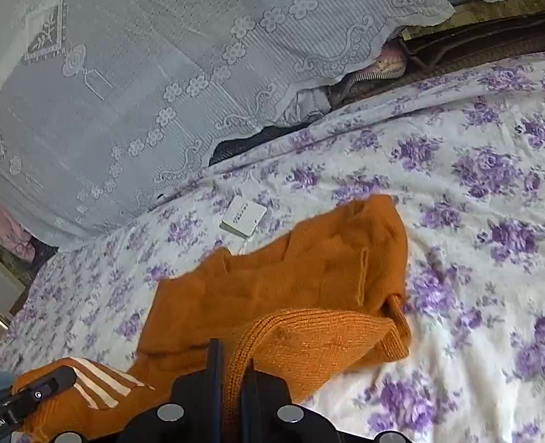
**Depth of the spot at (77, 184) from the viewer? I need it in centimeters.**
around 83.4 centimeters

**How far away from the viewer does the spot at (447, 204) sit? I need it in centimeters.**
around 28.8 centimeters

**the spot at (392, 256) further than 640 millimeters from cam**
no

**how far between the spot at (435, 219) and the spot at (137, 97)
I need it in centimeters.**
around 64.9 centimeters

